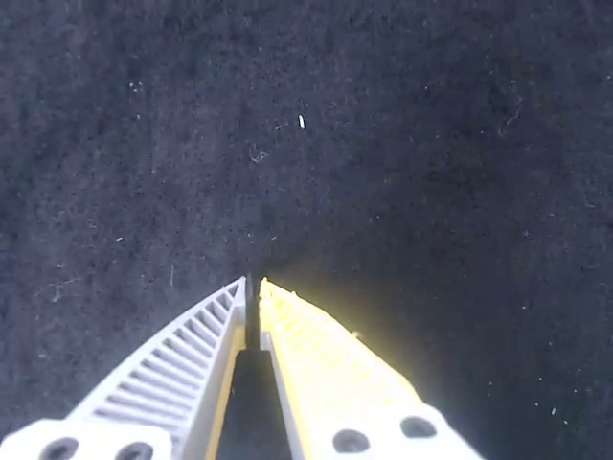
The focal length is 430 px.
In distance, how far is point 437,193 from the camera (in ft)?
0.462

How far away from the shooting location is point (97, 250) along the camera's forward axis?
0.425ft

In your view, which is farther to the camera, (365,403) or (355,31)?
(355,31)

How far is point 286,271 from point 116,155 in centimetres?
6.2

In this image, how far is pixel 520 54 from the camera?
0.146 m

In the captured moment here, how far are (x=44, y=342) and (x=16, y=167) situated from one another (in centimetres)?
5.2

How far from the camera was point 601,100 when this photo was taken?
0.149 metres

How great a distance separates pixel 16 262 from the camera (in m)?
0.128

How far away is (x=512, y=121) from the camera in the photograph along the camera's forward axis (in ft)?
0.474

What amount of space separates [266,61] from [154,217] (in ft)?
0.196

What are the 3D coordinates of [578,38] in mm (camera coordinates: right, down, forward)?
(97, -64, 149)

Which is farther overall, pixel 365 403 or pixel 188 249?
pixel 188 249

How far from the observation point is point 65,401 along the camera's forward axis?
128 millimetres

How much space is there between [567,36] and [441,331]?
0.109 meters

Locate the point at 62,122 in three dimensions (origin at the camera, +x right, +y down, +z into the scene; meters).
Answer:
(-0.069, -0.030, 0.130)

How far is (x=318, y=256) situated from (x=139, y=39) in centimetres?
8.6

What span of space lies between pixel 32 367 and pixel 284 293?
0.078m

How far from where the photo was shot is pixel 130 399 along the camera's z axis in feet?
0.266

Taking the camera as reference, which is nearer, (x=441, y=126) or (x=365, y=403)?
(x=365, y=403)

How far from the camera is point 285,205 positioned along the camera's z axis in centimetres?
13.7

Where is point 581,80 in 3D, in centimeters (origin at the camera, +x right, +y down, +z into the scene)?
(9.7, -4.9, 14.8)
